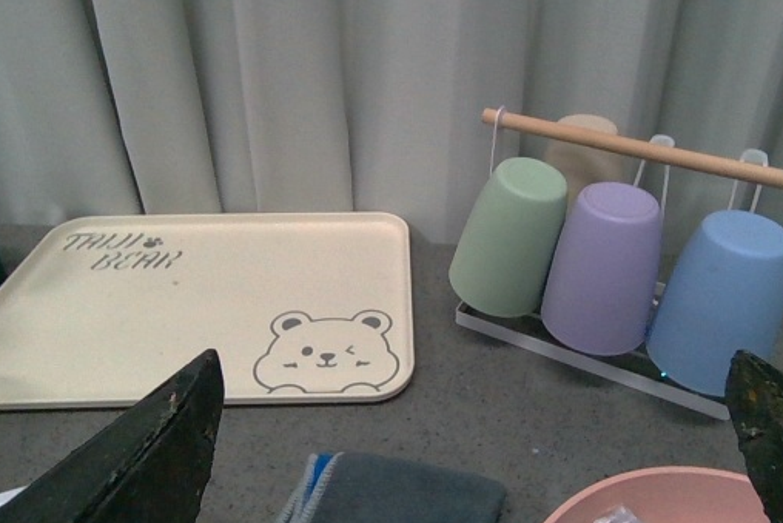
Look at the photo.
how far in front of the tool tip is the cup rack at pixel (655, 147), along the approach Answer: 37.7 centimeters
The grey cloth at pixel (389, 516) is the target. How far do I shift sideways and vertically to align? Answer: 2.2 centimeters left, then 26.0 centimeters down
How much farther forward along the approach axis is the grey cloth than the fingertips? Answer: 15.3 centimeters
Tell me the sideways offset of the cup rack relative to the end effector. Answer: 18.4 centimeters right
